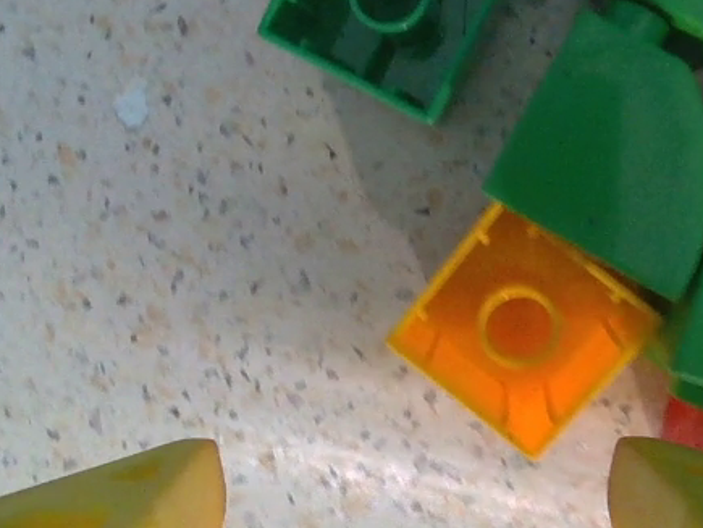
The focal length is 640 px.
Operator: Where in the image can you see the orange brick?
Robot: (521, 330)
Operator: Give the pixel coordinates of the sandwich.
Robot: I don't see the sandwich anywhere in the frame.
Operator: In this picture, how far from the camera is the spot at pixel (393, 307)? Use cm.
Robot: ~12.6 centimeters
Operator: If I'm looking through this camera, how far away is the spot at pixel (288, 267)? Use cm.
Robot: ~13.0 centimeters
